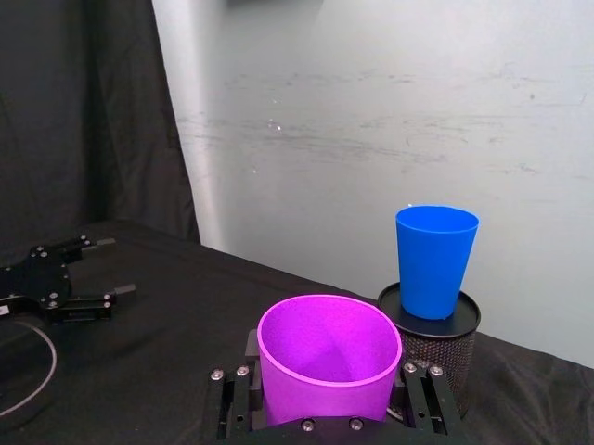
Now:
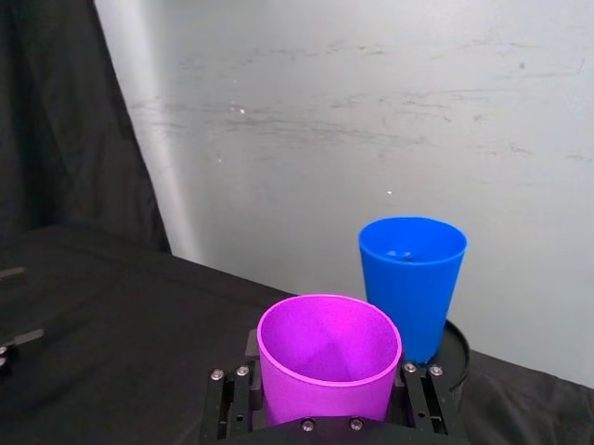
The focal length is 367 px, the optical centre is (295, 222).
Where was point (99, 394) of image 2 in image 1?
[165, 350]
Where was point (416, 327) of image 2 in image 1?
[437, 285]
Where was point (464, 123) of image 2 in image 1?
[480, 145]
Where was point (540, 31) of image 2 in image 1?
[547, 67]
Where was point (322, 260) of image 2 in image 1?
[344, 267]
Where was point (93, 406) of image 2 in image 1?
[161, 358]
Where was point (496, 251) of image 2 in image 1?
[507, 261]
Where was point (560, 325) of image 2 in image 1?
[566, 333]
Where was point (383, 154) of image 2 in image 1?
[406, 170]
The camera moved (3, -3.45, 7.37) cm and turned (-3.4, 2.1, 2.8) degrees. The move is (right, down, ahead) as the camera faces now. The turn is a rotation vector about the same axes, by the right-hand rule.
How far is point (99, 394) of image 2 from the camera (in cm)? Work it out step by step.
Match in image 1: (165, 350)
Lens distortion: small
Without the rotation = (165, 350) rotated by (3.4, -2.1, -2.8) degrees = (158, 334)
Parallax in y = 334 - 394 = -60 px
Pixels from centre = 334 - 222 = 112 px
Depth = (focal length × move down - pixels from centre × move ahead) / parallax = (367 × (-3.45) - 112 × 7.37) / (-60) = (-1266.15 - 825.44) / (-60) = -2091.59 / (-60) = 34.9 cm
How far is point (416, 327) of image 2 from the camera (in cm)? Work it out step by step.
Match in image 1: (437, 285)
Lens distortion: small
Without the rotation = (437, 285) rotated by (3.4, -2.1, -2.8) degrees = (423, 256)
Parallax in y = 256 - 327 = -71 px
Pixels from centre = 256 - 222 = 34 px
Depth = (focal length × move down - pixels from centre × move ahead) / parallax = (367 × (-3.45) - 34 × 7.37) / (-71) = (-1266.15 - 250.58) / (-71) = -1516.73 / (-71) = 21.4 cm
